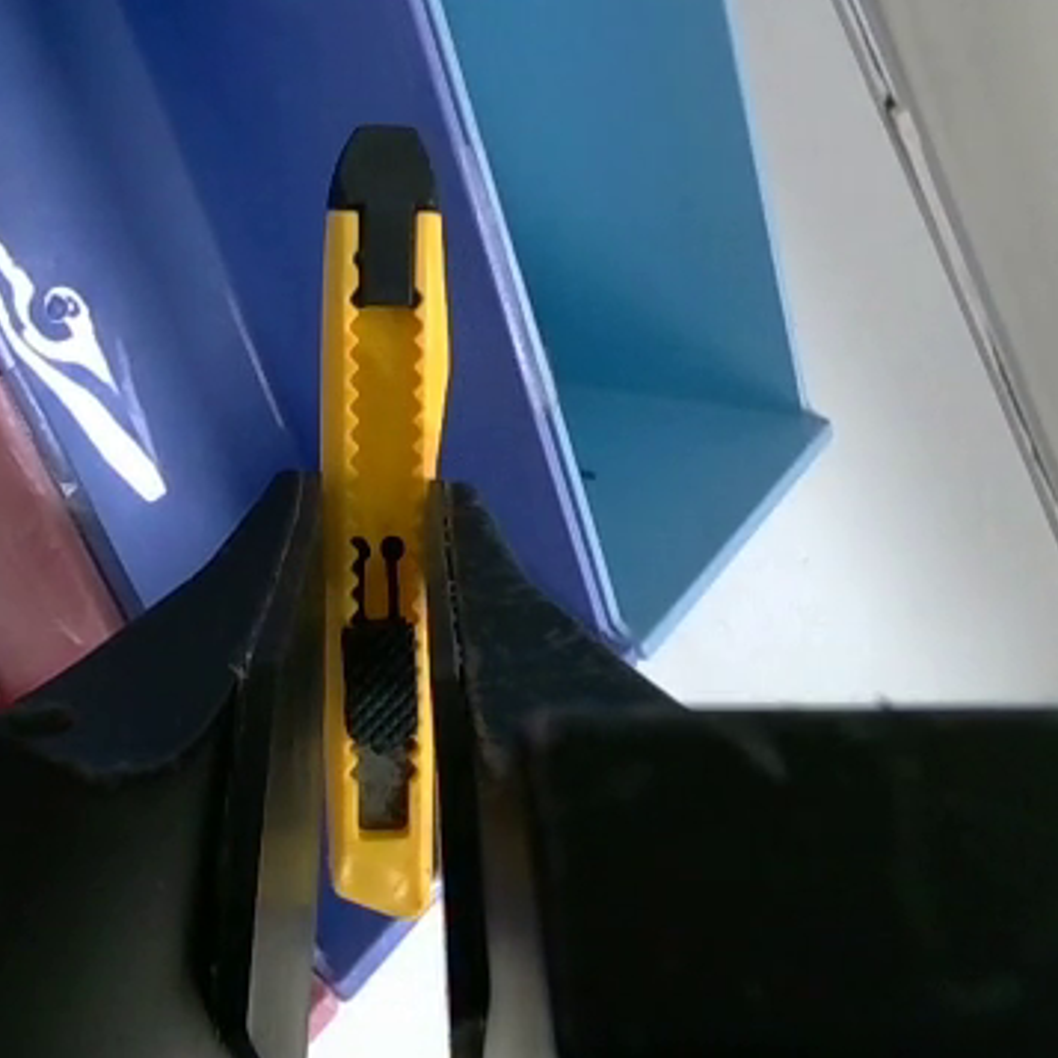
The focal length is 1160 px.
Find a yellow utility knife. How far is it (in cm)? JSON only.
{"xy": [389, 330], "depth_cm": 13.7}
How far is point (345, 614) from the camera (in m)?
0.131
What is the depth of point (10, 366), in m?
0.121
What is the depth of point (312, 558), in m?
0.115
